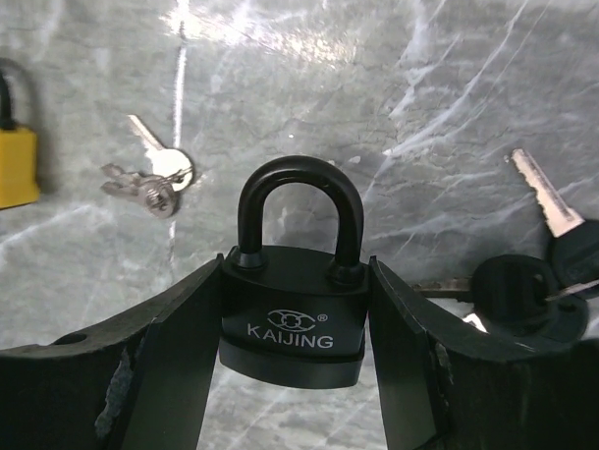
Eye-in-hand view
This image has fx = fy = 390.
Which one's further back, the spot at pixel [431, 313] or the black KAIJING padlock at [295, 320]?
the black KAIJING padlock at [295, 320]
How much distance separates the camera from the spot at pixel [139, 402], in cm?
7.4 cm
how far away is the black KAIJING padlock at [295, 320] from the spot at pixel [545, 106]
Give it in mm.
113 mm
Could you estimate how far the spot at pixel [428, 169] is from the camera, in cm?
14.8 cm
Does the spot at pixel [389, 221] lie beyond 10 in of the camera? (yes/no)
no
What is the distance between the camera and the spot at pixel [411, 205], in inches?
6.1 in
